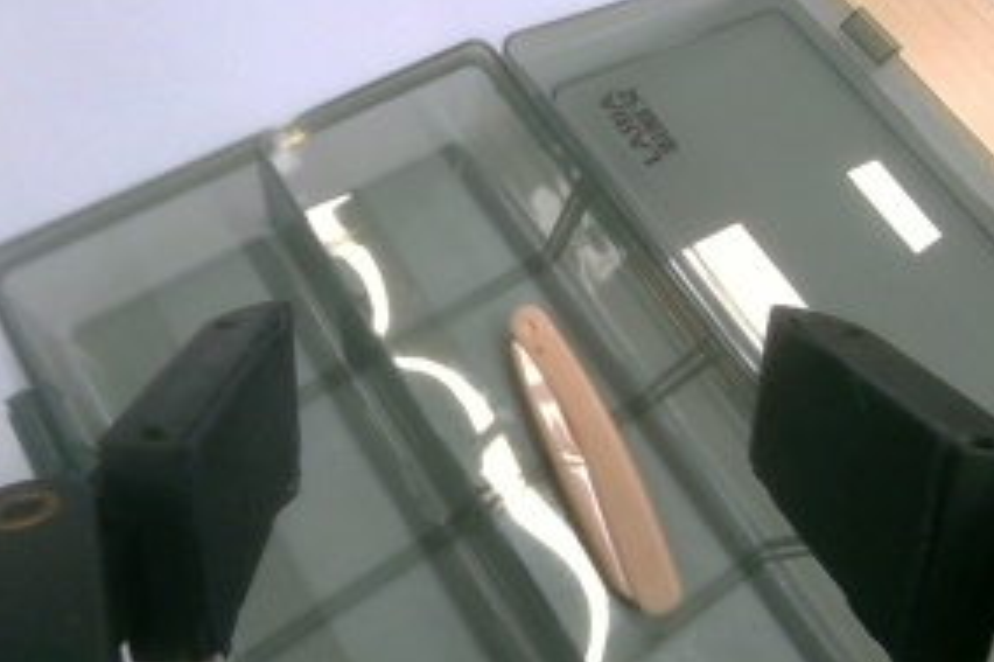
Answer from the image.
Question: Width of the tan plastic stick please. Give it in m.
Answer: About 0.018 m.

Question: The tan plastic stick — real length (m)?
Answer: About 0.080 m.

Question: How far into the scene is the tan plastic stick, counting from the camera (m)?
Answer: About 0.186 m.

